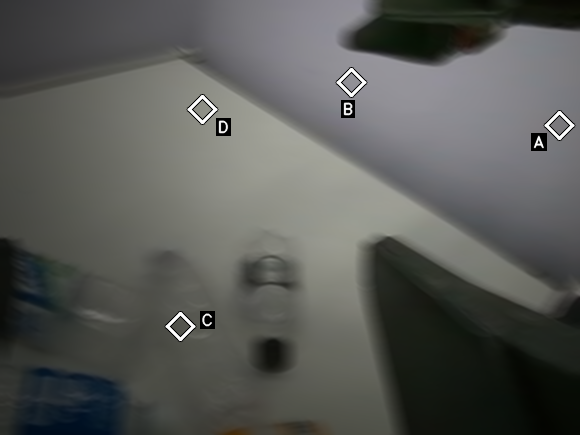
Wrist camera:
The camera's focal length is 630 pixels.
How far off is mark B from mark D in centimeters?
23.8
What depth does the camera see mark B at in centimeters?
99.1
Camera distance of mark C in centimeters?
57.9
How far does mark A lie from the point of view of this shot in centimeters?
84.0
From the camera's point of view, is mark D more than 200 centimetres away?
no
